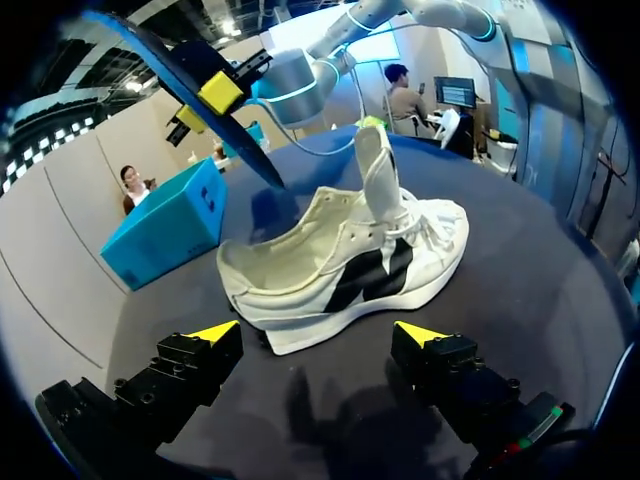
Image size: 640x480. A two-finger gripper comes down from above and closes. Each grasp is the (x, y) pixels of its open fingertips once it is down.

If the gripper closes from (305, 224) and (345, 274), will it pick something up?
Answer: No

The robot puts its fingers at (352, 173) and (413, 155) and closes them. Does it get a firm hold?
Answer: Yes

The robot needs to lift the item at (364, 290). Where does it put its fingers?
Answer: [[352, 177], [417, 158]]

